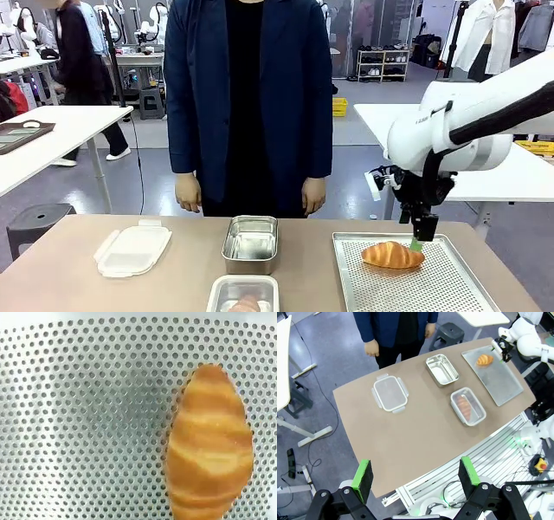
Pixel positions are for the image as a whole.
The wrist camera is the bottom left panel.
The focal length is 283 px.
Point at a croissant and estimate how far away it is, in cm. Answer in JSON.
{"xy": [208, 452], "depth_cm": 19.1}
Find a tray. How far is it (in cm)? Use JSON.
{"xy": [27, 416], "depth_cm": 21.8}
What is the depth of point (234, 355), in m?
0.214
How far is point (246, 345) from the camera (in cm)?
21.2
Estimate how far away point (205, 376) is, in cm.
19.5
